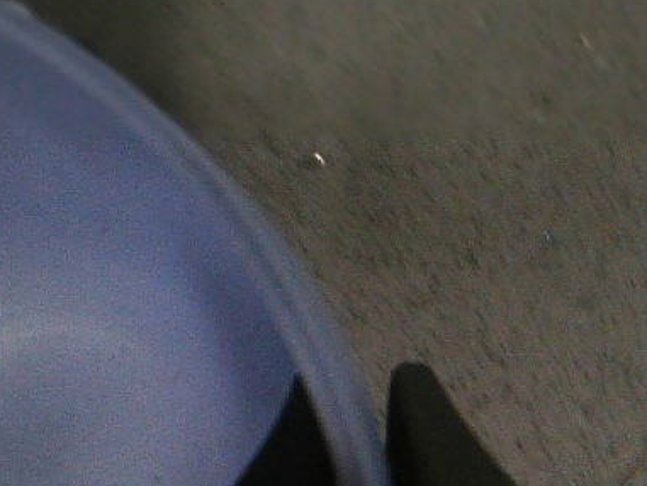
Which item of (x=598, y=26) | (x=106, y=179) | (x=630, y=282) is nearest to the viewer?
(x=106, y=179)

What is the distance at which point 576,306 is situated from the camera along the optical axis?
0.305 m

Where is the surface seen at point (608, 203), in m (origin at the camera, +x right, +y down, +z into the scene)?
(0.111, -0.015, 0.318)

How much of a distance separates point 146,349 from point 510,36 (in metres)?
0.244

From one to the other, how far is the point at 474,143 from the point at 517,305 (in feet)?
0.222

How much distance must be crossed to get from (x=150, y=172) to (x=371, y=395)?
0.568 feet

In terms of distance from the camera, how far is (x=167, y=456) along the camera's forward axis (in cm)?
15.1

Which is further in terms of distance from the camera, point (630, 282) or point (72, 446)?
point (630, 282)

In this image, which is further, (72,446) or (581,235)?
(581,235)

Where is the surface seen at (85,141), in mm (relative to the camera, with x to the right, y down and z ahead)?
(-41, -17, 145)

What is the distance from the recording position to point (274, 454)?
9.1 centimetres

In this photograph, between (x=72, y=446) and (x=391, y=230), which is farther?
(x=391, y=230)

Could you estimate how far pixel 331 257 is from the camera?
1.039ft

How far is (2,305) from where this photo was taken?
0.517 ft

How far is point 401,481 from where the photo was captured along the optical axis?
94 mm

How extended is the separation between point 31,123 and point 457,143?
21.4 centimetres

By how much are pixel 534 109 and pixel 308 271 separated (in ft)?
0.372

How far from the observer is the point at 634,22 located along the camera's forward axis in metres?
0.342

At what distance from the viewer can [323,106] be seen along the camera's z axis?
33.7 centimetres

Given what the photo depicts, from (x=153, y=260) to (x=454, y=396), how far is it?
0.173 meters

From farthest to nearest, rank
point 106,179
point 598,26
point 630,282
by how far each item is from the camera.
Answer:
point 598,26
point 630,282
point 106,179

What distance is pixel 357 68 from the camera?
1.123ft

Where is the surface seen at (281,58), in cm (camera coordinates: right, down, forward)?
(-1.8, -7.7, 34.5)
